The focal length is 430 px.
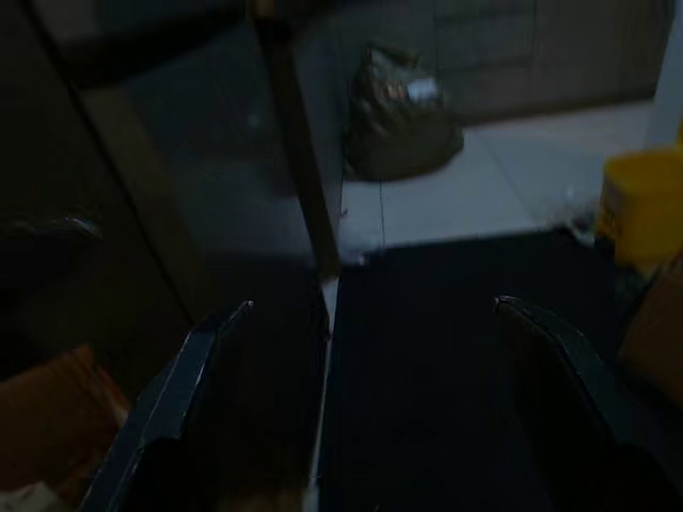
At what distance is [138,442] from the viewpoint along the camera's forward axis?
66 mm

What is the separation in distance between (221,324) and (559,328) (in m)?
0.069

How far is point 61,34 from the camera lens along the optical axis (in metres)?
0.387

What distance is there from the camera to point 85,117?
1.378 ft

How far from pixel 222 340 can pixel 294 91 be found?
3.442ft

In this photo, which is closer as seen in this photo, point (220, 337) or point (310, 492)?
point (220, 337)

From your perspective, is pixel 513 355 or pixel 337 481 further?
pixel 337 481

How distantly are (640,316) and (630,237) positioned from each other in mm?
365

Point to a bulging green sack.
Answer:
[401, 112]

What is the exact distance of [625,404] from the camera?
7.0 cm

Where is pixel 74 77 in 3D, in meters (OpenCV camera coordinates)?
(-0.247, -0.160, 0.403)

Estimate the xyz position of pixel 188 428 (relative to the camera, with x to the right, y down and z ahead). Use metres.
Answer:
(-0.024, 0.029, 0.070)

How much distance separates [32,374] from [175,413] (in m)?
0.560

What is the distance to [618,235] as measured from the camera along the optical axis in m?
1.160

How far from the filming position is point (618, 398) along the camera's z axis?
71mm

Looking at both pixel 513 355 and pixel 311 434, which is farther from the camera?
pixel 311 434

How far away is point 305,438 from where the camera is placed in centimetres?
89.1

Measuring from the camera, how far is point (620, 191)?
111.9cm
